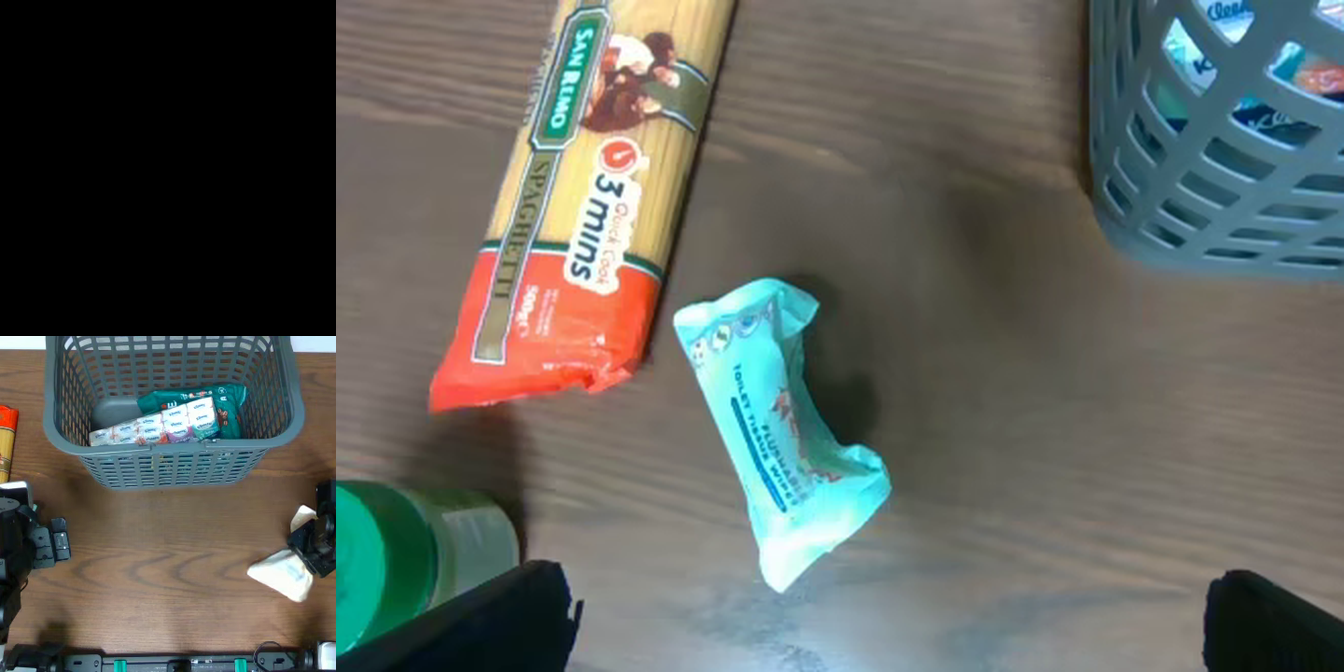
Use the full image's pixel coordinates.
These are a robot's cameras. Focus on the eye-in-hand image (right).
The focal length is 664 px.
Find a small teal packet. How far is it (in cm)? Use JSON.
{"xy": [782, 433], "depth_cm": 24.7}
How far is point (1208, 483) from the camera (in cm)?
29.8
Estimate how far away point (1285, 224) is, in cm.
23.2
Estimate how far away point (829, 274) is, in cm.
32.3
